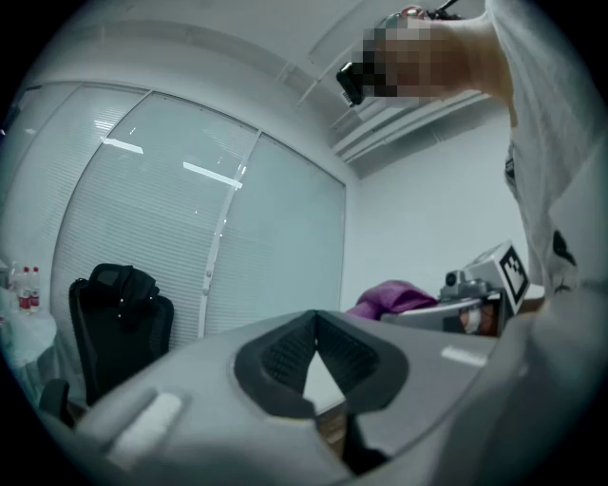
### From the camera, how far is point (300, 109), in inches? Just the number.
57.7

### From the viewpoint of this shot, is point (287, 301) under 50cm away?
no

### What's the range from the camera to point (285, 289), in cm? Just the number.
102.2

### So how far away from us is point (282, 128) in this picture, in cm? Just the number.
124.4

